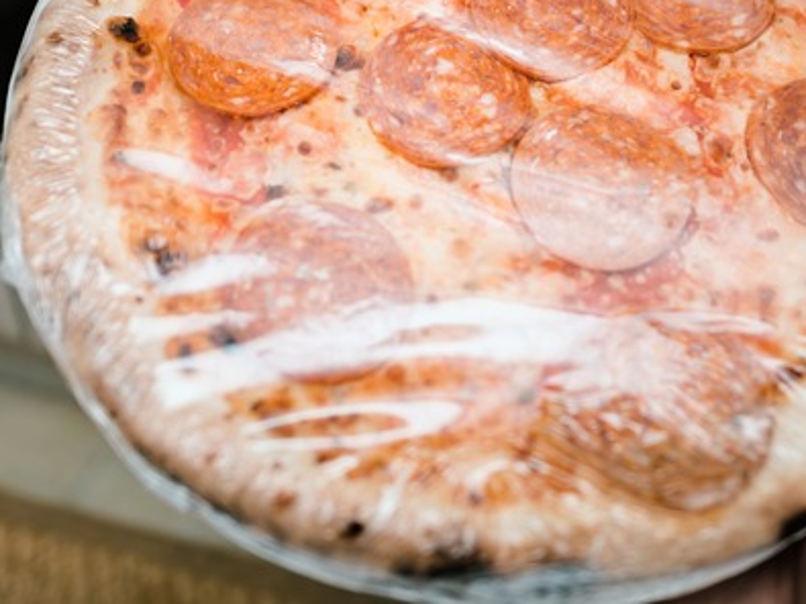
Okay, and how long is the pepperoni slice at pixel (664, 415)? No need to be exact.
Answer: 6cm
